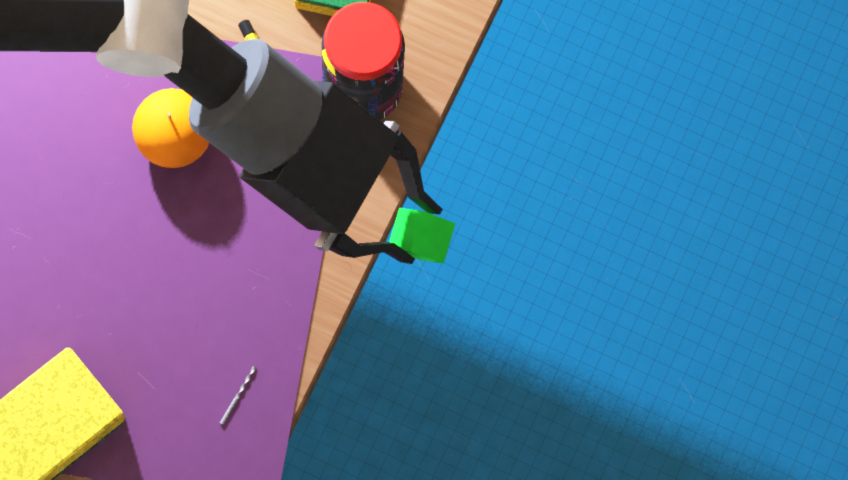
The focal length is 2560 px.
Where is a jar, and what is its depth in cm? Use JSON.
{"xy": [365, 56], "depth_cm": 195.8}
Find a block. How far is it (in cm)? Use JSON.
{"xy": [422, 235], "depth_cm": 170.2}
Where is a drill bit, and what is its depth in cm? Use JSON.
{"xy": [236, 397], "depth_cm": 201.7}
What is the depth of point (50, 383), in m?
1.99
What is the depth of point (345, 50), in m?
1.96
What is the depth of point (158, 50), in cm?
156.3
